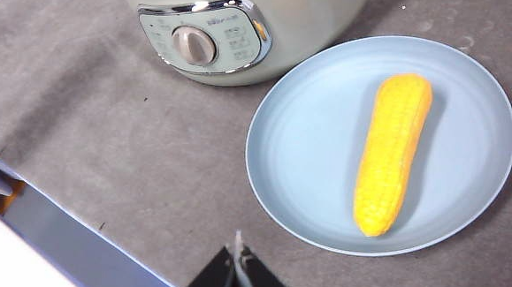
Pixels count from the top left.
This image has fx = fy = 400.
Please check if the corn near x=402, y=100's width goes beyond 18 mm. yes
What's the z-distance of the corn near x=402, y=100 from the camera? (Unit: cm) 30 cm.
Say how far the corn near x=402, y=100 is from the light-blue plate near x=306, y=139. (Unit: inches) approx 3 in
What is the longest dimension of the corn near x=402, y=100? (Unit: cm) I'd guess 13 cm.
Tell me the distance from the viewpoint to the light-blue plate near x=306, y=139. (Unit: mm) About 358 mm.
